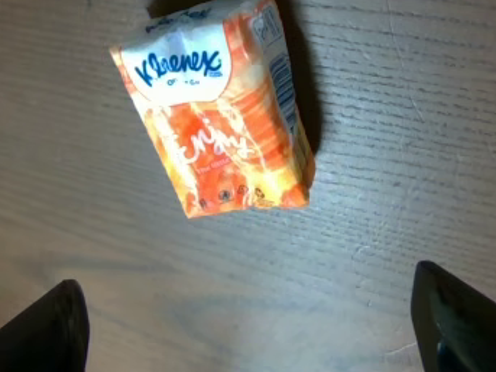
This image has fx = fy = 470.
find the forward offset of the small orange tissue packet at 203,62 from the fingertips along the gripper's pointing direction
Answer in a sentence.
The approach-axis offset between the TCP and the small orange tissue packet at 203,62 is 6.7 centimetres.

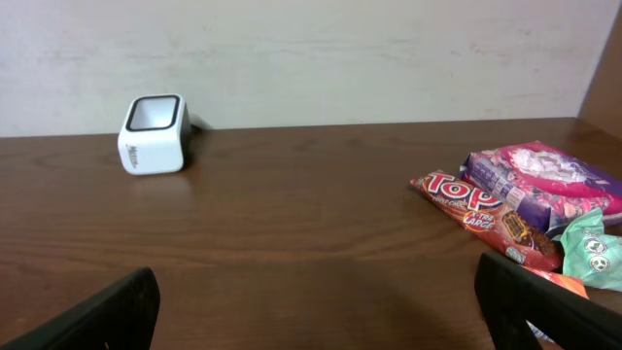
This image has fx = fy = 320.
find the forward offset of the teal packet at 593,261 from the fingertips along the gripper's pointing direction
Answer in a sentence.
The approach-axis offset between the TCP and the teal packet at 593,261 is 14.1 centimetres.

